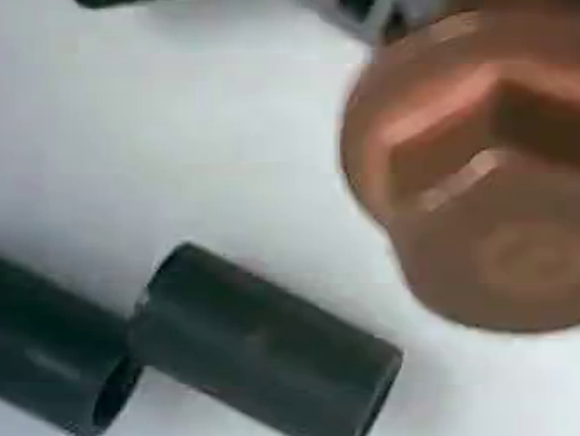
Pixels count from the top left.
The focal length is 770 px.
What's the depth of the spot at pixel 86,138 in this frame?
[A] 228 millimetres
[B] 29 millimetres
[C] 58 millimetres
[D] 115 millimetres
[A] 228 millimetres
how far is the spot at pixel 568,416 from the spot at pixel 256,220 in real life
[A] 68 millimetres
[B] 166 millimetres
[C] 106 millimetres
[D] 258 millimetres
[C] 106 millimetres
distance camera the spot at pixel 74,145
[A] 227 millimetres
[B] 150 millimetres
[A] 227 millimetres
